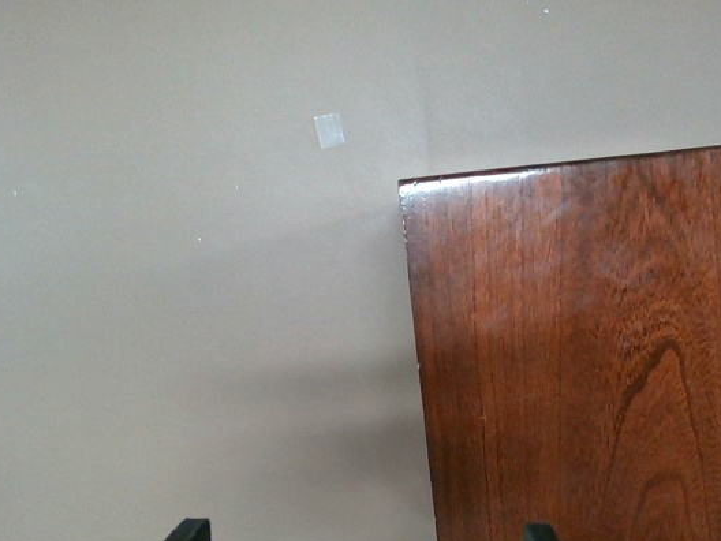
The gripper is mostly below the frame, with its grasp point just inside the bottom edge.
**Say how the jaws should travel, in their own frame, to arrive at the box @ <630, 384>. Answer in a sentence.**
The move is 155 mm right, 15 mm up and 171 mm forward.

